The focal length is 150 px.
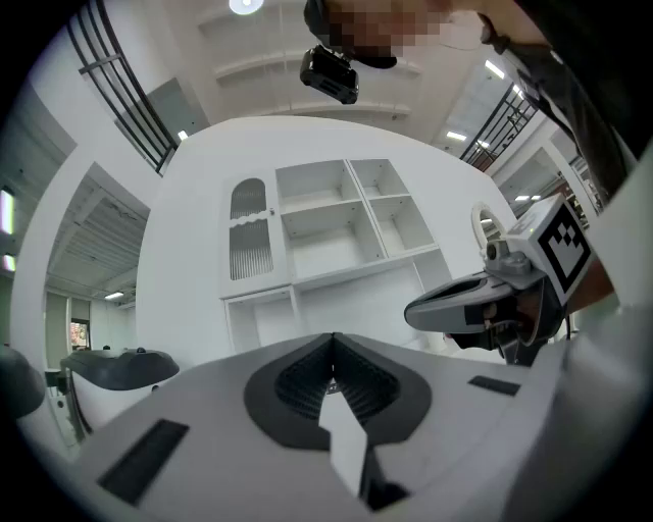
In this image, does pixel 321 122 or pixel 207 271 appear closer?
pixel 207 271

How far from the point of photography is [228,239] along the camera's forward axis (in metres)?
0.592

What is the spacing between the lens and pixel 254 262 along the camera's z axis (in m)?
0.571

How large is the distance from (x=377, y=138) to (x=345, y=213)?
3.886 ft

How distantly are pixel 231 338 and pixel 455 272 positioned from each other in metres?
1.318

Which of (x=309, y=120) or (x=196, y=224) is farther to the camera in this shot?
(x=309, y=120)

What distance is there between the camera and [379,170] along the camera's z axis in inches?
35.57

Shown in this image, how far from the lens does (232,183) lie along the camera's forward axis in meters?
0.689

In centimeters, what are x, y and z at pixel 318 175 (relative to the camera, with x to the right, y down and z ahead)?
(-6.5, -50.5, 86.5)

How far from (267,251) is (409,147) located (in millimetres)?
1718

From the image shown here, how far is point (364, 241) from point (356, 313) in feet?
1.269

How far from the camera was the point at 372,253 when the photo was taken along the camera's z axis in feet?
2.384

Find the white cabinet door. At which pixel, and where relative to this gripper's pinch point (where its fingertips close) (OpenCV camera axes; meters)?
(251, 242), offset (-0.331, -0.124, 0.486)

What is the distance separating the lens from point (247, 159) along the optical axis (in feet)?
3.567

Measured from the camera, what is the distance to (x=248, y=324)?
64.5cm

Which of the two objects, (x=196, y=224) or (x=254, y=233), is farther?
(x=196, y=224)

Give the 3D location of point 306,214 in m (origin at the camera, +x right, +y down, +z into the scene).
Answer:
(-0.107, -0.209, 0.701)

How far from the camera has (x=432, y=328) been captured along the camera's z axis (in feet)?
0.412
